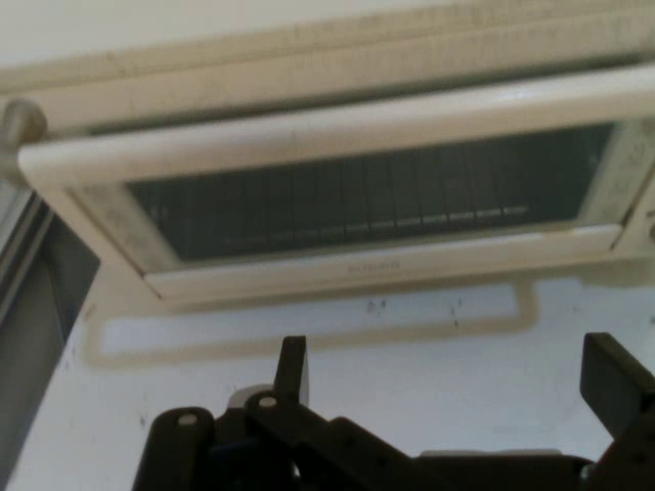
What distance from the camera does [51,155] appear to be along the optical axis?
0.311 metres

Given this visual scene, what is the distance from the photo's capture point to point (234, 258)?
1.644 feet

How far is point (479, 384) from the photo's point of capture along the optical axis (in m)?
0.514

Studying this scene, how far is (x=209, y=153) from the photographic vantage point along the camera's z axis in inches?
12.27

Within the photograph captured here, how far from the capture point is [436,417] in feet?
1.657

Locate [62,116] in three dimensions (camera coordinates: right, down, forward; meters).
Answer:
(-0.149, -0.072, 0.351)

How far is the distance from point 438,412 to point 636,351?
6.66 inches

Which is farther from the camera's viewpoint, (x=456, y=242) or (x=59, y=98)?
(x=456, y=242)

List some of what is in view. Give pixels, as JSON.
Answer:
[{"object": "glass door", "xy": [358, 206]}]

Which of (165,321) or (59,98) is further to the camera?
(165,321)

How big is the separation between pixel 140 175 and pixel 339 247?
207 mm

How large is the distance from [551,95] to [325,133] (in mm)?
107

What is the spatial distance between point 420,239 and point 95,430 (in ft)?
1.055

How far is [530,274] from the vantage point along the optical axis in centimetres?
55.6

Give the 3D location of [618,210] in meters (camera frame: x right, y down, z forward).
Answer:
(0.211, -0.025, 0.453)

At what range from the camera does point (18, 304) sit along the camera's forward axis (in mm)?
685

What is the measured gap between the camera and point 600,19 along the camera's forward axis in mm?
314
